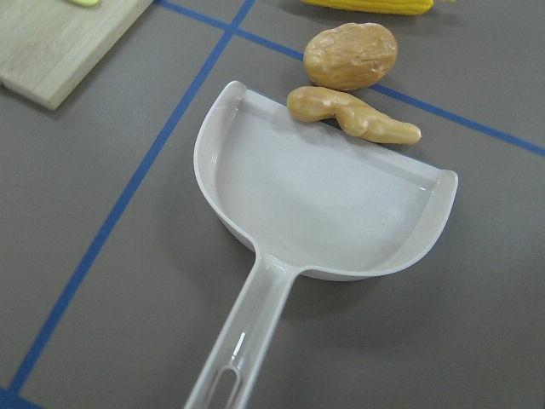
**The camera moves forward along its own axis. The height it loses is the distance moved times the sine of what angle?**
68 deg.

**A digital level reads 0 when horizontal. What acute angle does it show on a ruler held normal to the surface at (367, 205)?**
90 deg.

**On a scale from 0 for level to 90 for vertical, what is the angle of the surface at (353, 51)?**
20 deg.

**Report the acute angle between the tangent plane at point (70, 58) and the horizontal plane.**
1 deg.

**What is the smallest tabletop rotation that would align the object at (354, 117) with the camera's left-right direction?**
19 deg.

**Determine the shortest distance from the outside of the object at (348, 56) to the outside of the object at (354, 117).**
1 centimeter.

